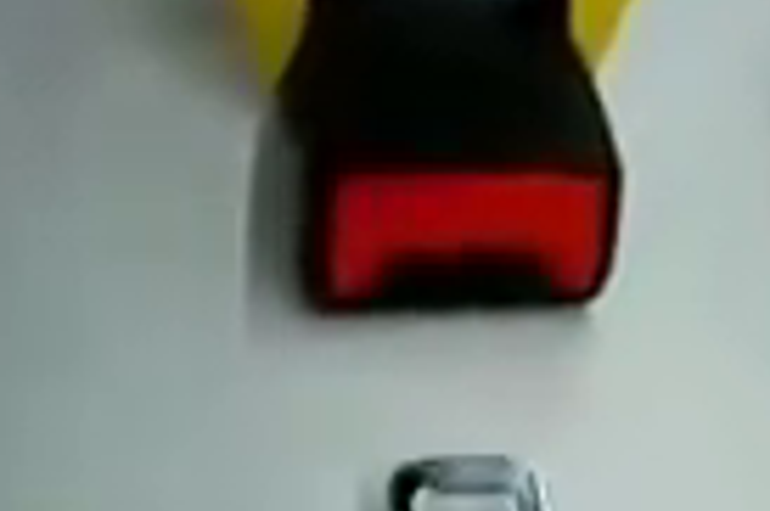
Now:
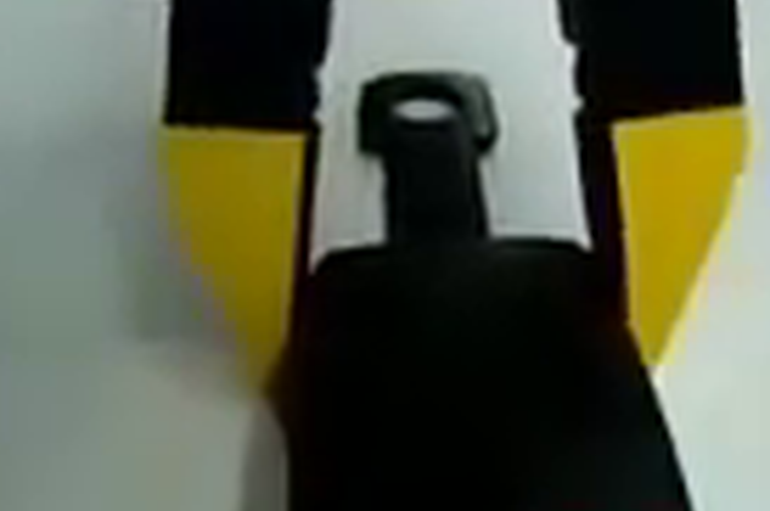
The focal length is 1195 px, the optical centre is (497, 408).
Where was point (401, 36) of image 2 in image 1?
out of view
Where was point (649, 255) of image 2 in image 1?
out of view
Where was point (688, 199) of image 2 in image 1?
out of view
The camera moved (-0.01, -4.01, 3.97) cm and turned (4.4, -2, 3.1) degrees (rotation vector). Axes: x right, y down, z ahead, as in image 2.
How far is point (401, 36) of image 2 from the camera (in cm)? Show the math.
In image 1: out of view, so can't triangulate
Estimated depth ≈ 28.1 cm
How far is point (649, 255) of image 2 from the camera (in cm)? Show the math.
In image 1: out of view, so can't triangulate
Estimated depth ≈ 18.5 cm
